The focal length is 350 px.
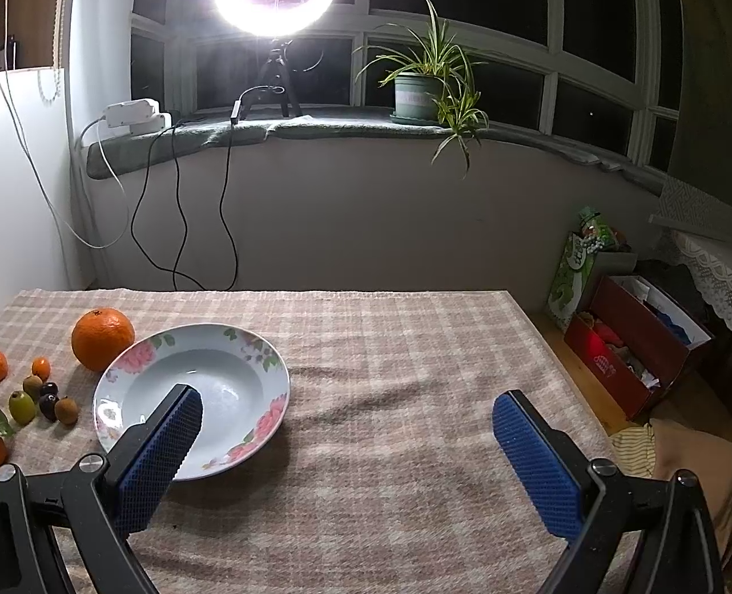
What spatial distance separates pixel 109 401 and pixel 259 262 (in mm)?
523

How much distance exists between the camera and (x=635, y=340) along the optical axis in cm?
62.5

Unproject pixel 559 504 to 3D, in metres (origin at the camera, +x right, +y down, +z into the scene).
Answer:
(0.047, 0.050, 0.064)

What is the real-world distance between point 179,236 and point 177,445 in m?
0.68

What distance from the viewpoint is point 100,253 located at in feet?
2.15

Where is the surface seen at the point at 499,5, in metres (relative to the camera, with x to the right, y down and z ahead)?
(0.615, -1.269, 1.065)

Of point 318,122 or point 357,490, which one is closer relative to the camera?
point 357,490

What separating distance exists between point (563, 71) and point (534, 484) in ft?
5.90

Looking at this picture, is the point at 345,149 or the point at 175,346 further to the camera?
the point at 345,149

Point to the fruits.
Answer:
[22,406]

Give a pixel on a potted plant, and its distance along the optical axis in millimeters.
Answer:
[422, 96], 636 millimeters

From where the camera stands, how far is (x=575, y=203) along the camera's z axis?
2.467 ft

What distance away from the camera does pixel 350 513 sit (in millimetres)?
214

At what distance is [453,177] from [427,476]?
0.60 metres

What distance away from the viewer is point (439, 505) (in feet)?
0.73

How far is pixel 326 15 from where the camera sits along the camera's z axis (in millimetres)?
1019

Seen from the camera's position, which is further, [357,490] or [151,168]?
[151,168]

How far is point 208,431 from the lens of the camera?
25.9 cm

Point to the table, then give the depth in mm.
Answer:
(399,363), 358 mm

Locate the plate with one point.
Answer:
(251, 432)

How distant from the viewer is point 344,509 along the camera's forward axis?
0.22 m
